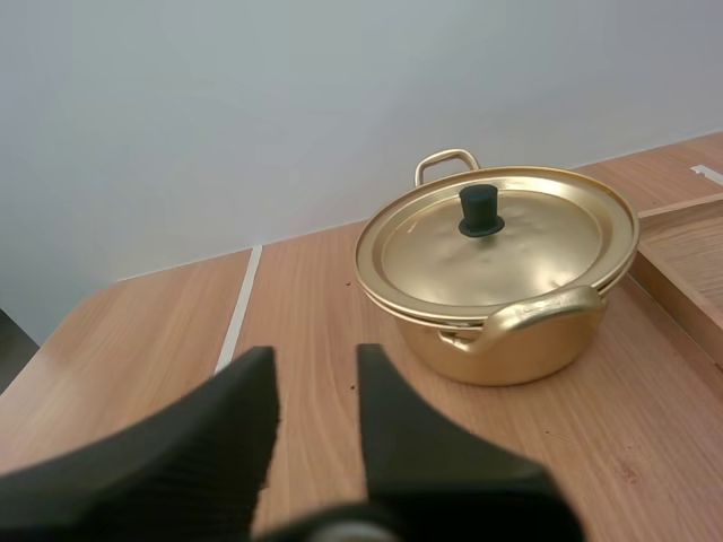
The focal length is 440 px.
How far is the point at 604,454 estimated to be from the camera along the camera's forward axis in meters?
0.22

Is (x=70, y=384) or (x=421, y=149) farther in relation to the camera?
(x=421, y=149)

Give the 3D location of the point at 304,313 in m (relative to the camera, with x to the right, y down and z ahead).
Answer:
(-0.053, 0.042, 0.379)

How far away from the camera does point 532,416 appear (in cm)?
24.4

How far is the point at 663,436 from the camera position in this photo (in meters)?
0.22

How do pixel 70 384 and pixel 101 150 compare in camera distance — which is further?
pixel 101 150

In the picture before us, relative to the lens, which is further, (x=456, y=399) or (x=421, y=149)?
(x=421, y=149)

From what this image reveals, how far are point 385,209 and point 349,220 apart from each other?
0.548ft

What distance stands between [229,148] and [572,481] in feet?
1.32

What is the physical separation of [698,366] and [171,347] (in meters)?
0.39

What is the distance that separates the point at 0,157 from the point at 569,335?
542 millimetres

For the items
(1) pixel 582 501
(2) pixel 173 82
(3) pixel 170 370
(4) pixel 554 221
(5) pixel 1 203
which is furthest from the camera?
(5) pixel 1 203

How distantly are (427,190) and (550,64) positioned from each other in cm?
19.9

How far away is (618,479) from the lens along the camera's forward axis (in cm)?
20.5

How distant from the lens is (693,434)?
21.4cm

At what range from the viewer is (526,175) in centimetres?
32.1

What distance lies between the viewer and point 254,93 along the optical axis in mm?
420

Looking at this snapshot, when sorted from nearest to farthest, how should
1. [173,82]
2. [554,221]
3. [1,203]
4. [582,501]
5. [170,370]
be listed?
1. [582,501]
2. [554,221]
3. [170,370]
4. [173,82]
5. [1,203]

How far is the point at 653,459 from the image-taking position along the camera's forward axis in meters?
0.21

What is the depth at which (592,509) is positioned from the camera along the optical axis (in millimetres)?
197

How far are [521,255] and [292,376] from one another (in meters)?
0.18

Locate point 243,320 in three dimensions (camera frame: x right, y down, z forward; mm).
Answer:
(-110, 50, 394)

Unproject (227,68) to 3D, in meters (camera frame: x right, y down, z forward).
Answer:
(-0.129, -0.182, 0.407)
